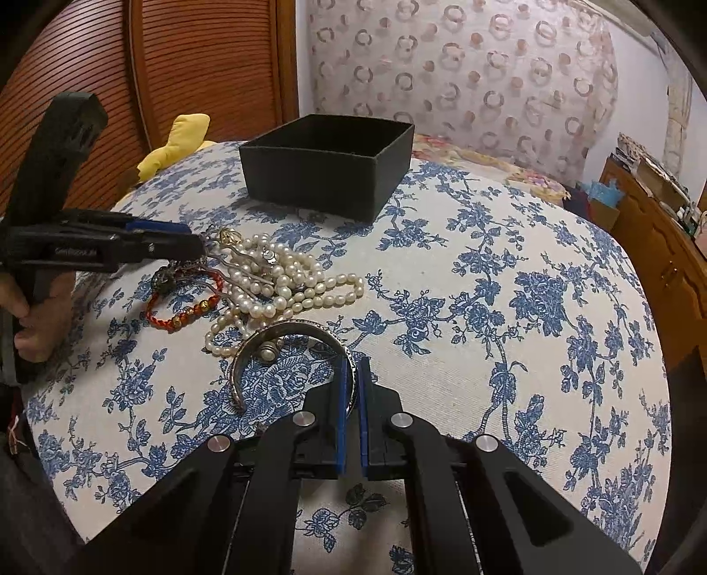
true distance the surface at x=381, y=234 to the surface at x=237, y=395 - 5.9 in
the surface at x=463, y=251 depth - 7.5 in
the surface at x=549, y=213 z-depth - 9.5 in
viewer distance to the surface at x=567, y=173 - 53.6 in
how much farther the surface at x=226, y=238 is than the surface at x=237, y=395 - 3.0 in
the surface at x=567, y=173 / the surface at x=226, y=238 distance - 87.2 in
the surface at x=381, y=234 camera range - 8.0 in
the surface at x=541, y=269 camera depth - 7.2 in
